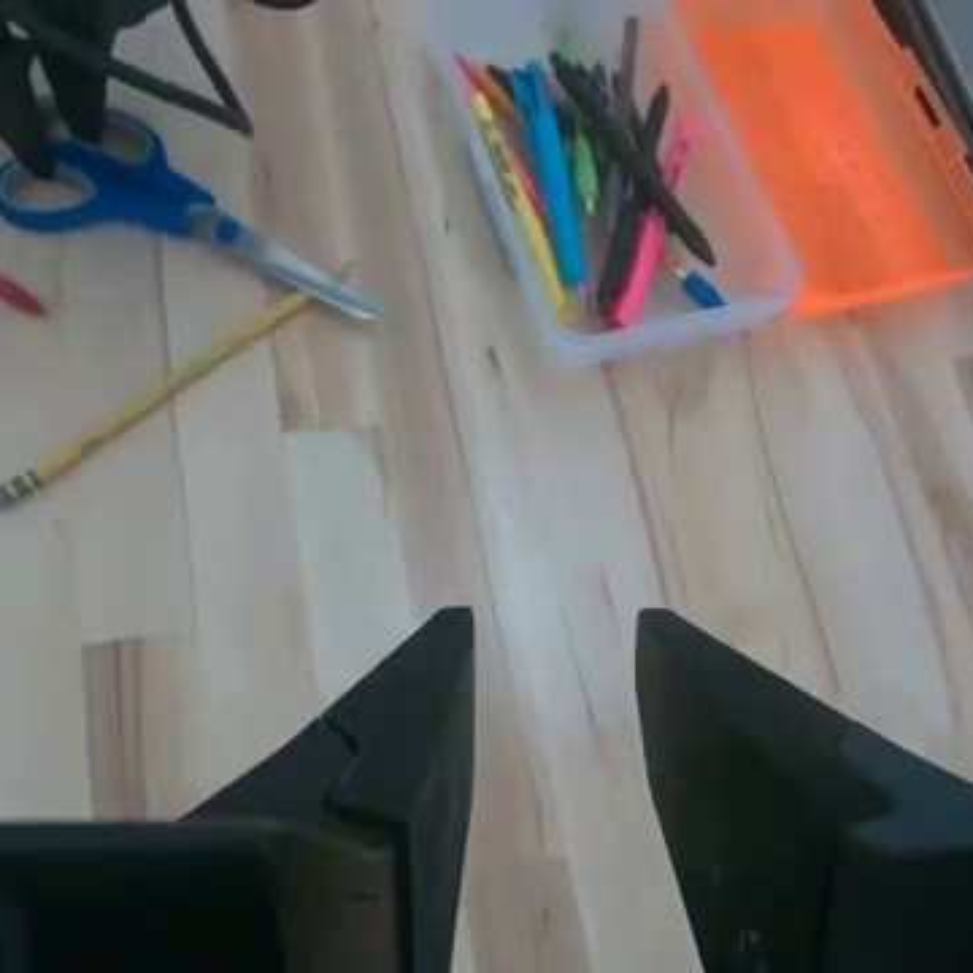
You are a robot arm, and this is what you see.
Operator: Pulling the blue-handled scissors to centre it in the picture: is the leading edge its left or right side?
Robot: Right
Operator: Say someone nudges the blue-handled scissors straight toward the middle of the picture. Would it slide right or left?
Robot: Right
